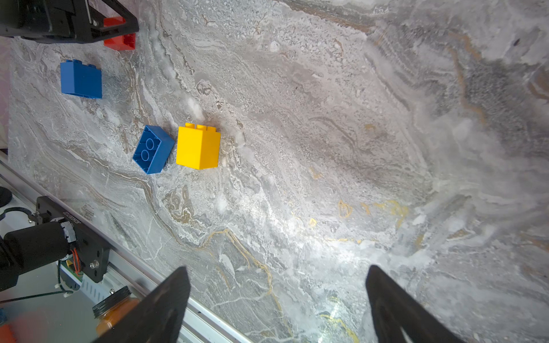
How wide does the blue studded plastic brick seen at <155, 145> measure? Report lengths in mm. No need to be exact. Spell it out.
Forty millimetres.

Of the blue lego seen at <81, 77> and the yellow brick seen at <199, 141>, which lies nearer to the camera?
The yellow brick.

